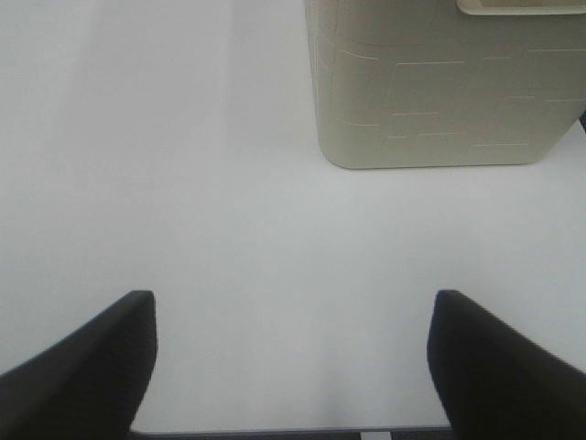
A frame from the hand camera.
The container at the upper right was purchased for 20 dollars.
Is the separation between the surface at (169, 360) and the camera under 150 mm? True or false? false
When you look at this picture and think about how far things are from the camera, which would you say is nearer, the beige basket near (429, 82) or the surface at (133, 77)? the beige basket near (429, 82)
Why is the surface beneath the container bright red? It is not red; it is whitish.
Give the depth of the surface at (273, 239) relative to the camera. 376 mm
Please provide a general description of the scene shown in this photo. A beige or khaki container with horizontal lines on its sides rests on a plain, pale surface near the top right, and it is cut off by the edge of the photo. Two dark gripper fingers reach in from the lower corners. The rest of the surface appears empty.
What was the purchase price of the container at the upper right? The container was purchased for 20 dollars.
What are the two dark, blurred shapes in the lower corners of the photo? They appear to be the fingers of the gripper.
